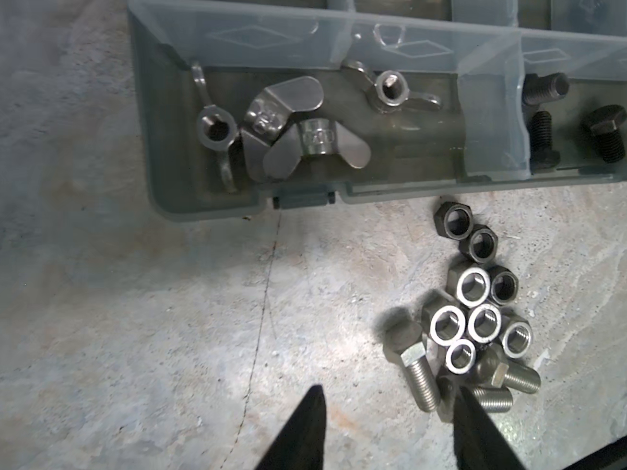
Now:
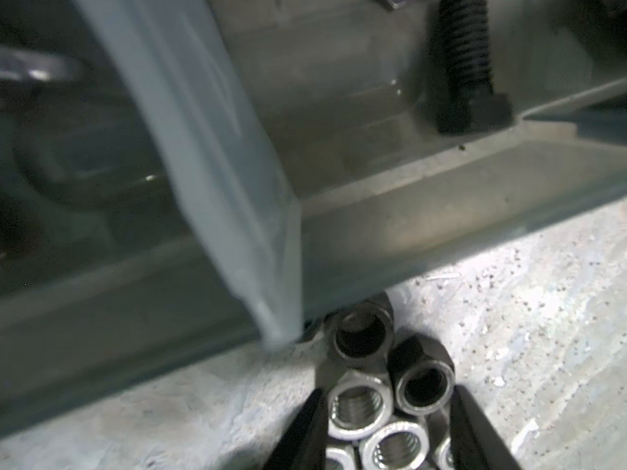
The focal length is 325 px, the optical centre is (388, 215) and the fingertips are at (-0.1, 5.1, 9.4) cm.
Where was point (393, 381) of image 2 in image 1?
[491, 278]
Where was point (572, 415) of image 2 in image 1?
[568, 356]
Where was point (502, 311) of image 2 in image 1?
[538, 267]
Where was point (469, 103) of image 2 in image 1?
[544, 151]
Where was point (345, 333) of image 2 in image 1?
[475, 244]
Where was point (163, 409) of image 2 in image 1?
[378, 267]
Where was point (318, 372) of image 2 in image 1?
[449, 272]
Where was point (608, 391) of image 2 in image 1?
[588, 345]
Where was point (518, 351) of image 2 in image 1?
[543, 296]
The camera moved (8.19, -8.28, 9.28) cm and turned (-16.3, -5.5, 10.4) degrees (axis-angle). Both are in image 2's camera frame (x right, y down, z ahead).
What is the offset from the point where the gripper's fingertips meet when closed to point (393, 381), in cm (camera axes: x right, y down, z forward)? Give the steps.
Match in image 1: (491, 278)
Lens distortion: small
Without the rotation = (491, 278) rotated by (16.3, 5.5, -10.4) degrees = (527, 163)
Shift in y = 163 - 381 = -218 px
Pixels from centre = 163 - 215 = -52 px
Depth = (focal length · move down - pixels from centre · move ahead) / shift = (325 · (-8.28) - (-52) · 9.28) / (-218) = (-2691 - (-482.56)) / (-218) = -2208.44 / (-218) = 10.1 cm
Right of the camera ≈ 0.1 cm
Down from the camera ≈ 4.8 cm
Offset = (right, down, depth) - fingertips = (0.1, 4.8, 10.1) - (-0.1, 5.1, 9.4) = (0.2, -0.3, 0.7) cm
Between the fingers? maybe
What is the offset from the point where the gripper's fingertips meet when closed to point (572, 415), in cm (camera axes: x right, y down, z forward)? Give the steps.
Match in image 1: (568, 356)
Lens distortion: small
Without the rotation = (568, 356) rotated by (16.3, 5.5, -10.4) degrees = (612, 225)
Shift in y = 225 - 415 = -190 px
Pixels from centre = 225 - 215 = 10 px
Depth = (focal length · move down - pixels from centre · move ahead) / shift = (325 · (-8.28) - 10 · 9.28) / (-190) = (-2691 - 92.8) / (-190) = -2783.8 / (-190) = 14.7 cm
Right of the camera ≈ 8.4 cm
Down from the camera ≈ 8.5 cm
Offset = (right, down, depth) - fingertips = (8.4, 8.5, 14.7) - (-0.1, 5.1, 9.4) = (8.5, 3.4, 5.3) cm
Between the fingers? no
